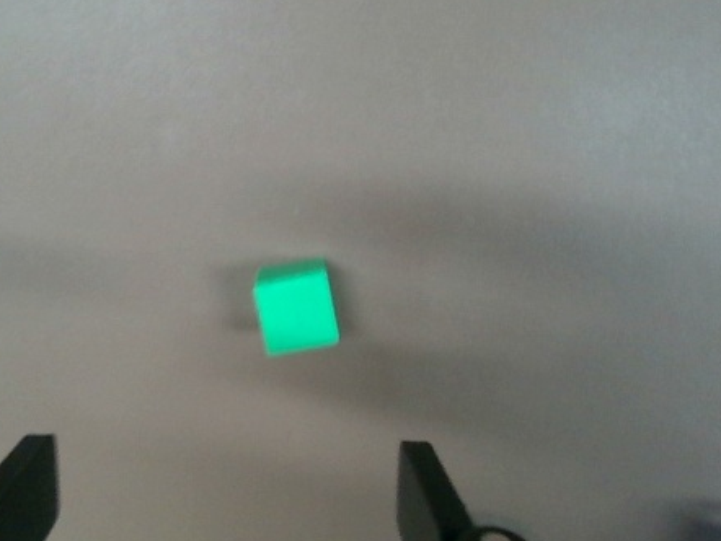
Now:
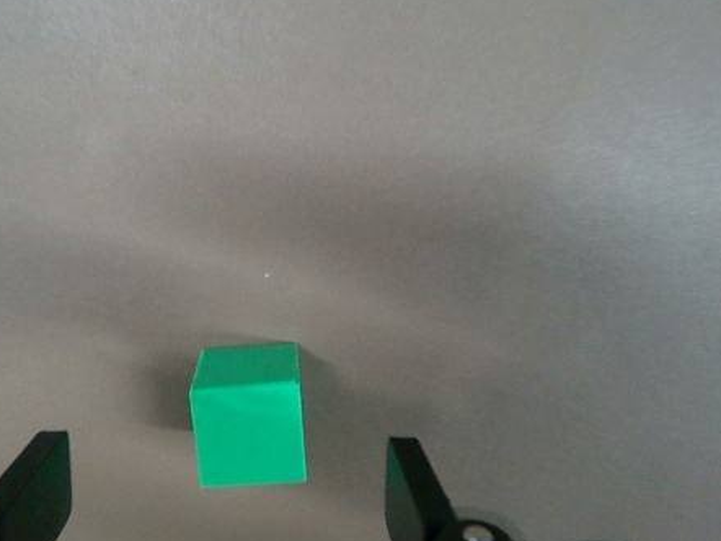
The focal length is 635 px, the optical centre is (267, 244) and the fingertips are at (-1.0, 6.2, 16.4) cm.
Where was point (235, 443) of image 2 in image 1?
[290, 318]
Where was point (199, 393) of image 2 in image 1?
[260, 289]
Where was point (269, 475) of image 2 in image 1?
[313, 339]
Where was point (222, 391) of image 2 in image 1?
[276, 285]
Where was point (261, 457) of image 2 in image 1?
[309, 326]
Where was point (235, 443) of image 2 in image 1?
[290, 318]
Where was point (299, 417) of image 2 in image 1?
[331, 296]
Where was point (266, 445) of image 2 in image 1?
[311, 317]
